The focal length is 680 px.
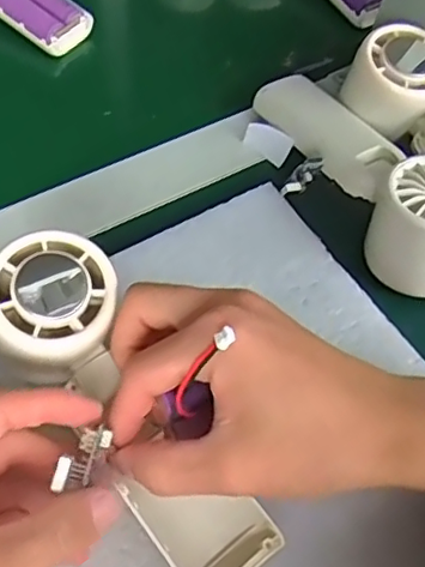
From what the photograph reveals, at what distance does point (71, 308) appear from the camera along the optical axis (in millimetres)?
284

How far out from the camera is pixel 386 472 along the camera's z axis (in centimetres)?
25.2

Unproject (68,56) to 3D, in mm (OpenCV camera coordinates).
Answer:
(-98, -155, 455)

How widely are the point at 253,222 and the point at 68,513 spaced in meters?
0.19

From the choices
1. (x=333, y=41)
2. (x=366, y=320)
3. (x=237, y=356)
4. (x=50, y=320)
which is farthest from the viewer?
(x=333, y=41)

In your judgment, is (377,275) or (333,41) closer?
(377,275)

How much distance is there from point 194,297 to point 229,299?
0.050ft

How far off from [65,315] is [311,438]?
110 millimetres

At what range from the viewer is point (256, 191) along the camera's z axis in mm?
386

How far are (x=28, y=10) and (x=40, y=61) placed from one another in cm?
3.4

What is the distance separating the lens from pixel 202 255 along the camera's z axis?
359 millimetres

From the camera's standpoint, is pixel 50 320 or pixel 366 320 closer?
pixel 50 320

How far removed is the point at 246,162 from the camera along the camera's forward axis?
41.6 cm

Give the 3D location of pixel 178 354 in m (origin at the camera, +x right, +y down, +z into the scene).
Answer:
(-0.013, 0.026, 0.260)

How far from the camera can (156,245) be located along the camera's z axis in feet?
1.19

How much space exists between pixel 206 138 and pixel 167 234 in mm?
77

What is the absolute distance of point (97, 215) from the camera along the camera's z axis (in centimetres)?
37.8

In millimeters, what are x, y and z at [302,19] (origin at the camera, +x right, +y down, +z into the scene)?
(70, -206, 526)

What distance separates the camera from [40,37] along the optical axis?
0.44 m

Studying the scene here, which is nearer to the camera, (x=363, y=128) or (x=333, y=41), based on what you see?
(x=363, y=128)

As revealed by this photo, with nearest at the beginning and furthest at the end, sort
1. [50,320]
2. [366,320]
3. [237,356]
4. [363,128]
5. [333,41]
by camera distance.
1. [237,356]
2. [50,320]
3. [366,320]
4. [363,128]
5. [333,41]

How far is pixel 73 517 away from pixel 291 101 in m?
0.27

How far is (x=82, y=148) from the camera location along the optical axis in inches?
36.51
